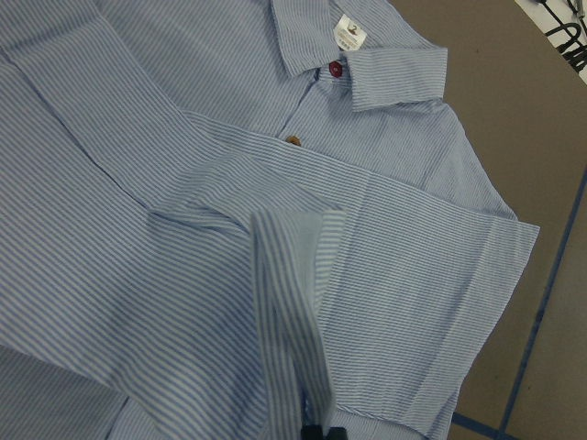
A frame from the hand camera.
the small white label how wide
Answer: I'd estimate 25 millimetres.
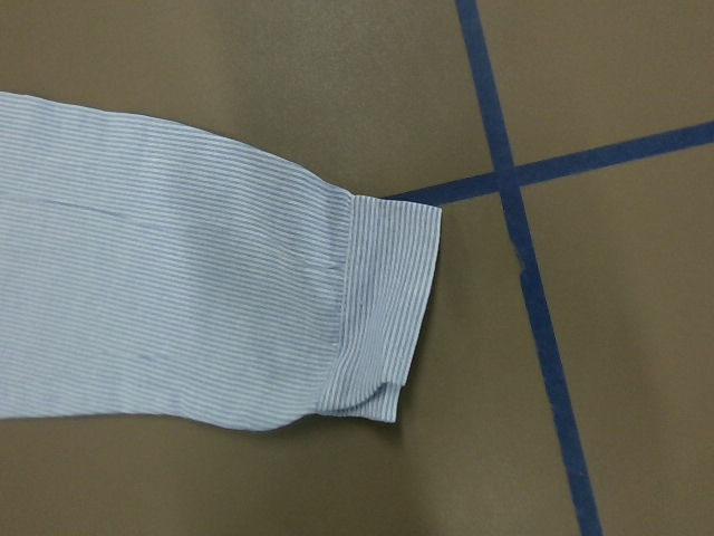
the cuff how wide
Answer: I'd estimate 39 millimetres.
